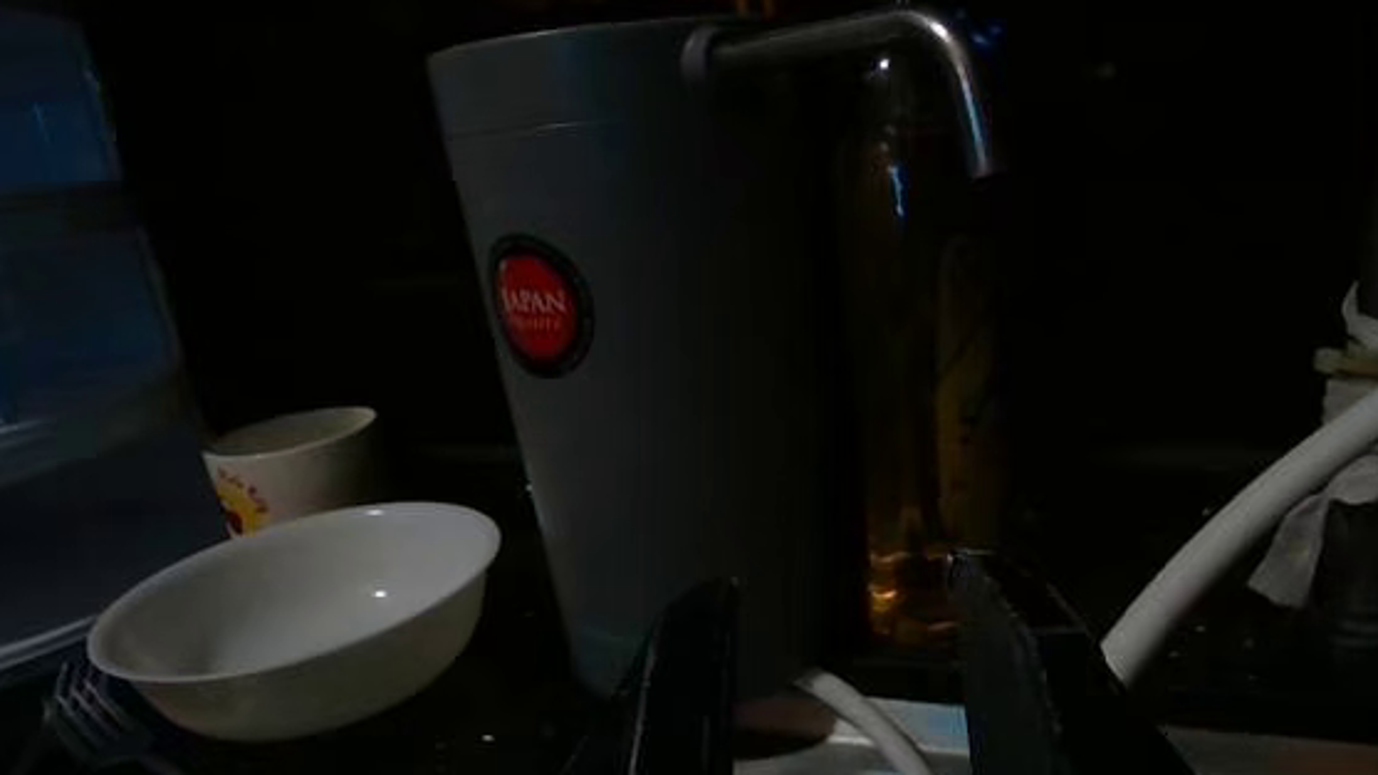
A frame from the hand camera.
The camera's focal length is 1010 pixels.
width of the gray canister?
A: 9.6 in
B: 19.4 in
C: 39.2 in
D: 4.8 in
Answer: D
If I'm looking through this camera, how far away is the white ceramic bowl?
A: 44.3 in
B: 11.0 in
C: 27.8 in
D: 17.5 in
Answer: D
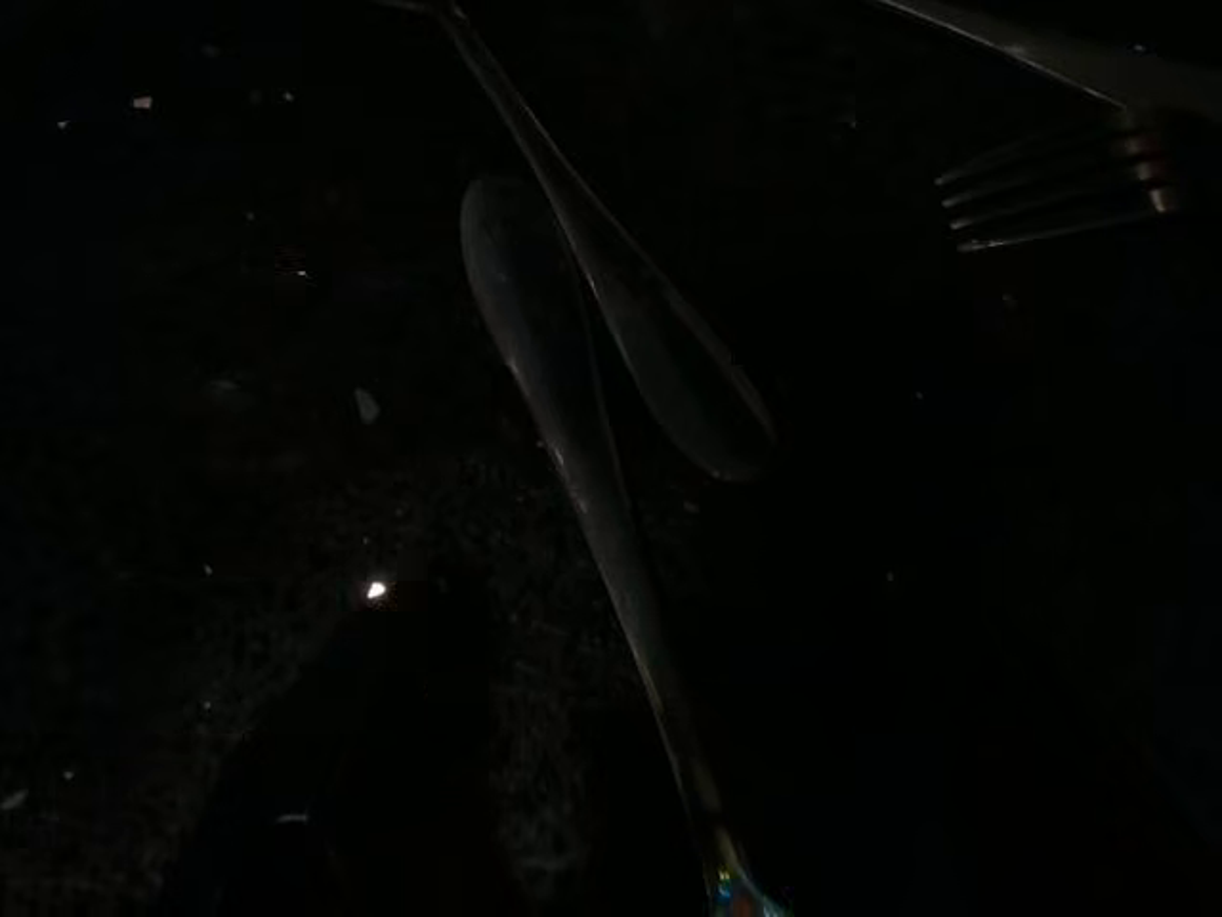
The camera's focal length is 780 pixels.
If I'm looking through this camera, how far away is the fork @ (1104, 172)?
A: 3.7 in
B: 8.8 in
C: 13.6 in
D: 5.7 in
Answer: D
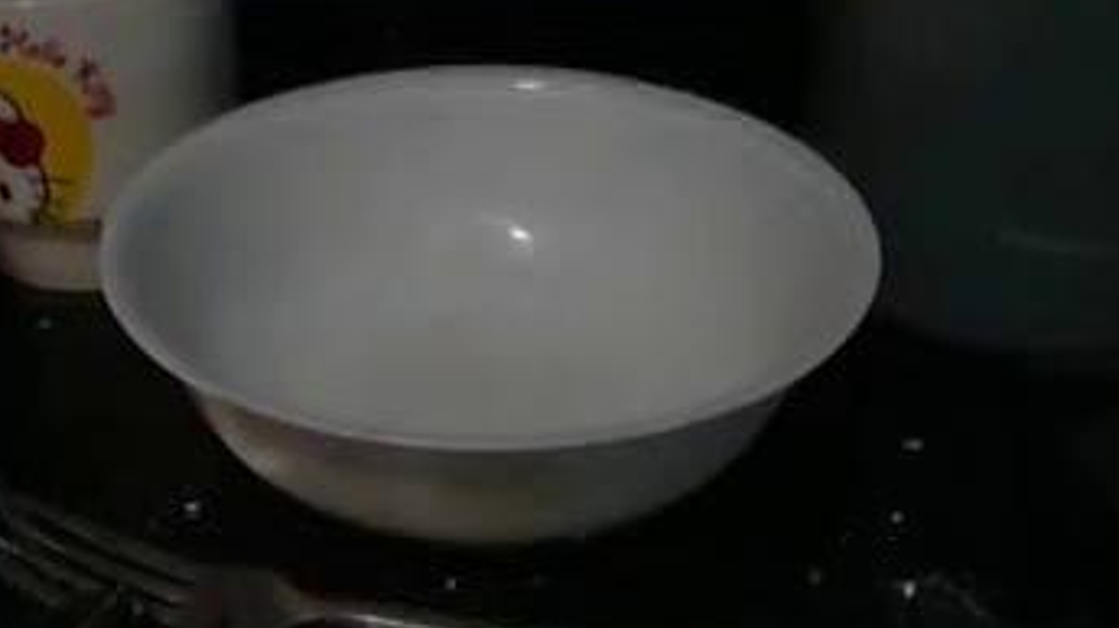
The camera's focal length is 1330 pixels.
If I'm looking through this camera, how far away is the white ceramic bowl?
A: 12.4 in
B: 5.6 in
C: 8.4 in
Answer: A
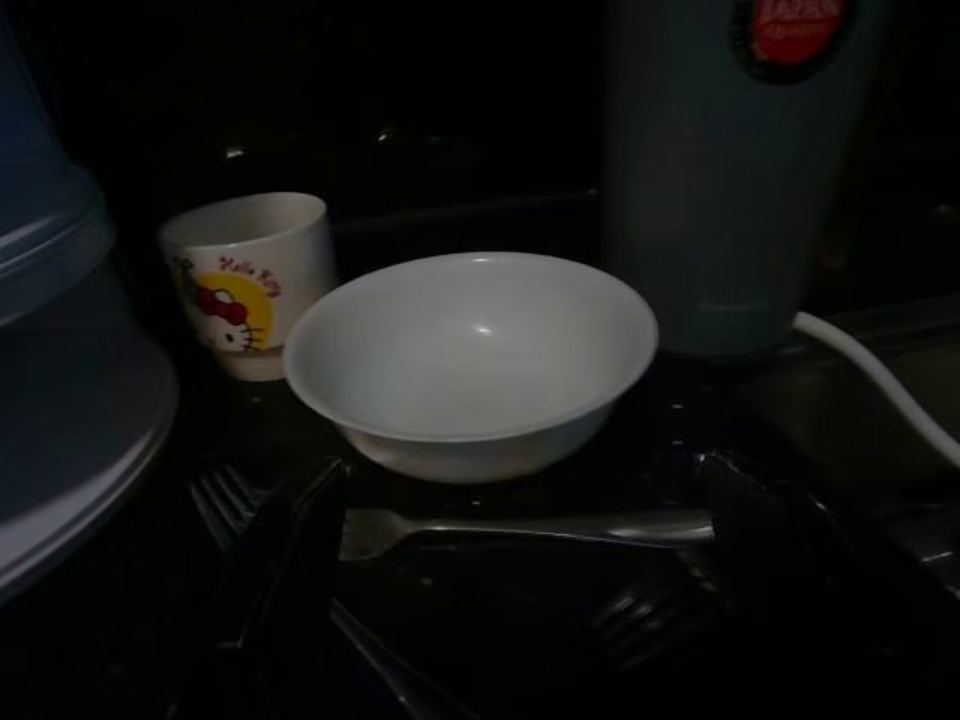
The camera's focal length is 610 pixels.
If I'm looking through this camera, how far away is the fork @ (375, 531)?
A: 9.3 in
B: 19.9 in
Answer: A
